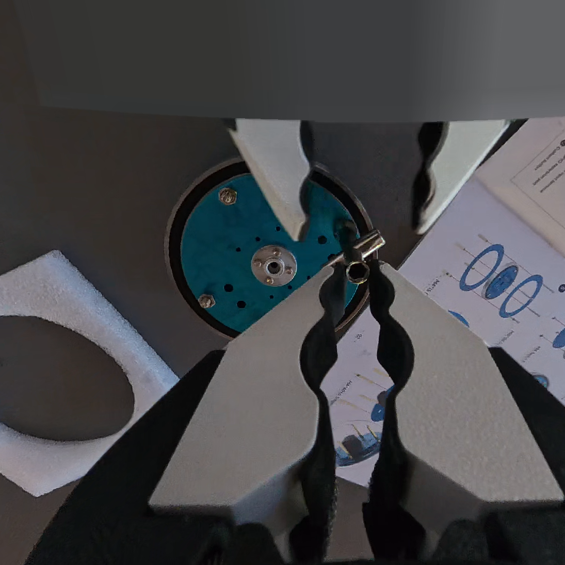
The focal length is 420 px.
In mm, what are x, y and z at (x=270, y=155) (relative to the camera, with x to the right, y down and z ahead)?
(-2, -39, 135)

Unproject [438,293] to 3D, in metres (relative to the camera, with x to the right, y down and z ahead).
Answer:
(0.089, 0.006, 0.224)

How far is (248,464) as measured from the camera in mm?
71

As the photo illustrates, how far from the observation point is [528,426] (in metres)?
0.068

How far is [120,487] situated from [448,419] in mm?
57

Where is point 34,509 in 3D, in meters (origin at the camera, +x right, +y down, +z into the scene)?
(-0.160, 0.152, 0.307)

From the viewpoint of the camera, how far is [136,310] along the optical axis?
0.781 ft

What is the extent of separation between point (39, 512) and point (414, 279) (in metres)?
0.293

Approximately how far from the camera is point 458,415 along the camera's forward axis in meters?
0.072

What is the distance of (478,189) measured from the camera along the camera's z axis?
0.198 m

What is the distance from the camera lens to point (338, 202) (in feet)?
0.601

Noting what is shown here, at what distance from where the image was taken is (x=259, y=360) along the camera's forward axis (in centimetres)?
9.4

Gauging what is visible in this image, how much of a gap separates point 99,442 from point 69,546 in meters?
0.230

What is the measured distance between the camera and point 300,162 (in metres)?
0.136

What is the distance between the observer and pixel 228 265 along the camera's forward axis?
197 mm
